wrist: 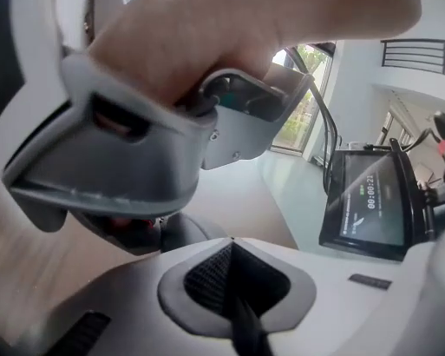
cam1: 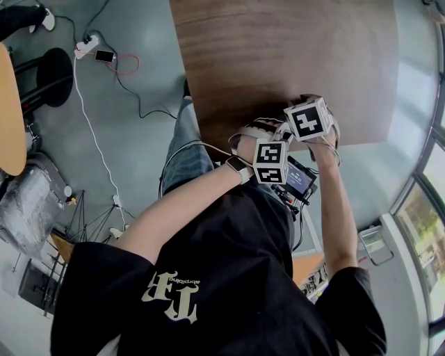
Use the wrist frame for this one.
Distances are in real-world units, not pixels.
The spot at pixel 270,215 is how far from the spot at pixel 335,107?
325 centimeters
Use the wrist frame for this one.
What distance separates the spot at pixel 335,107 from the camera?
200 centimeters
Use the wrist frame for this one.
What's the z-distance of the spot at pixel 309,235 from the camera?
109 centimeters
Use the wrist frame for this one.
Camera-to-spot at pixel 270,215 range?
26 centimeters
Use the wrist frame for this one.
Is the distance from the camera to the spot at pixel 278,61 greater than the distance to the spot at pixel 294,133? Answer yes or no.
no
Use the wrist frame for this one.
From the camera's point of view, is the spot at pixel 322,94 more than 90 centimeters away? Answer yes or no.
yes
